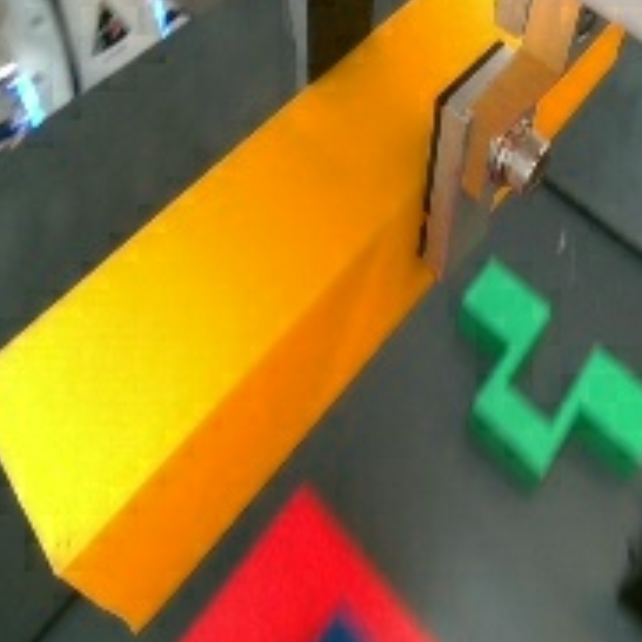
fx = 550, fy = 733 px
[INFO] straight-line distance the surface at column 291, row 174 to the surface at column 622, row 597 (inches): 14.1
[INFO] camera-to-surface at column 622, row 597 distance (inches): 14.5
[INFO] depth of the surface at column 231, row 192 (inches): 5.3
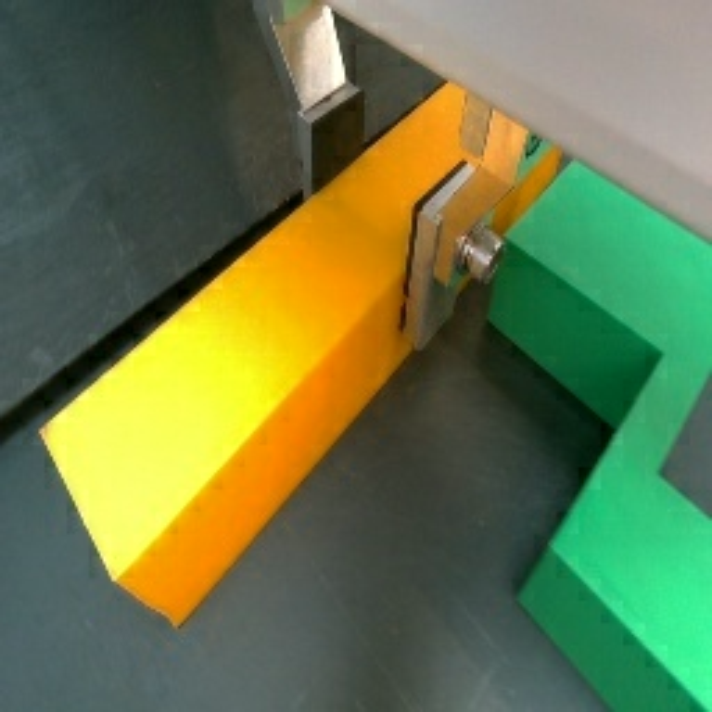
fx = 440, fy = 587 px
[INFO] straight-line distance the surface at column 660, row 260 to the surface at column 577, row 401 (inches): 1.6
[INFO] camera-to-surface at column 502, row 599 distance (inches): 4.5
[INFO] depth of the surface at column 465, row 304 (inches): 6.5
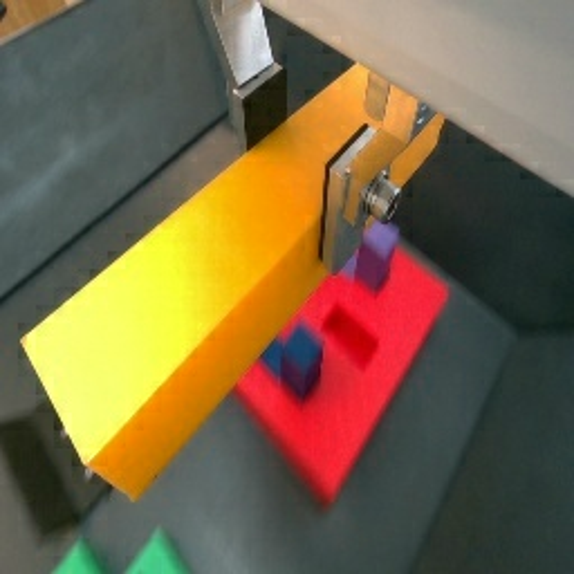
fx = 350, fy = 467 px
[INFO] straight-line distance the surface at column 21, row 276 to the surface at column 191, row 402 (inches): 19.4
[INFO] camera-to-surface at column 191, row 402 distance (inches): 4.9
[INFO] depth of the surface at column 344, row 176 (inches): 4.7
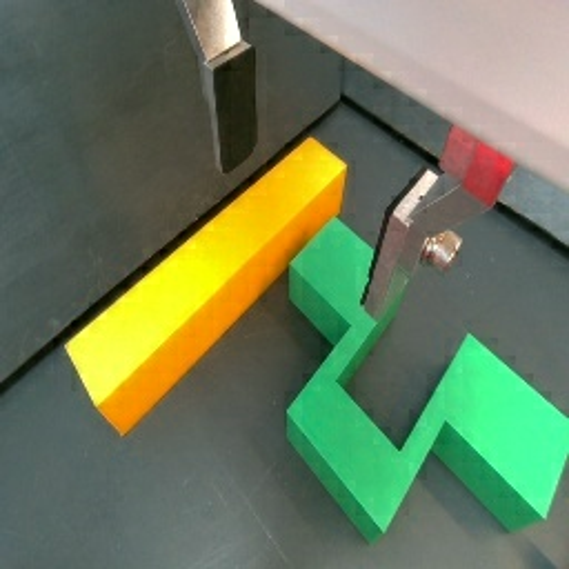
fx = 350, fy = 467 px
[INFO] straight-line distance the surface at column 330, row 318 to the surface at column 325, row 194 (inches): 2.9
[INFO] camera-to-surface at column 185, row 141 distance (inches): 10.2
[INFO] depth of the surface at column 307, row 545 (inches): 7.0
